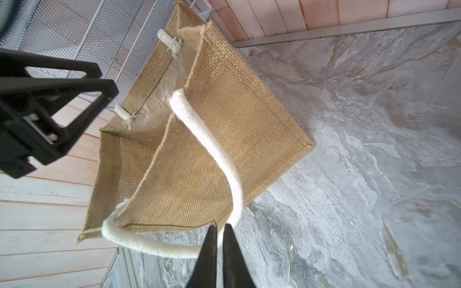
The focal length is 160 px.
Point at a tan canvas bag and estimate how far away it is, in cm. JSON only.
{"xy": [159, 170], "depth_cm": 16.0}
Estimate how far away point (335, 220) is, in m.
0.223
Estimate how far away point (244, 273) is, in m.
0.061
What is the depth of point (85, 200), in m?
0.483
